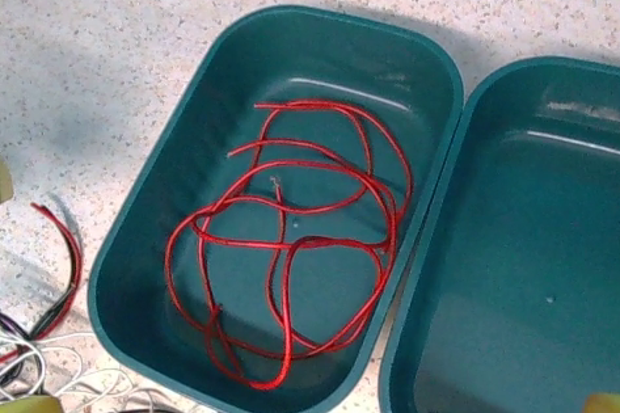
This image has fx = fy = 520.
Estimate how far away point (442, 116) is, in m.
0.326
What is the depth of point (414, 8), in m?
0.398
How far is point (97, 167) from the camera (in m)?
0.391
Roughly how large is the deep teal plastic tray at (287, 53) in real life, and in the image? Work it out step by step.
Physical size ≈ 24.3 cm
Opposite edges: (196, 399), (349, 17)
Apparent size = sqrt((349 - 196)^2 + (399 - 17)^2) = 412 px
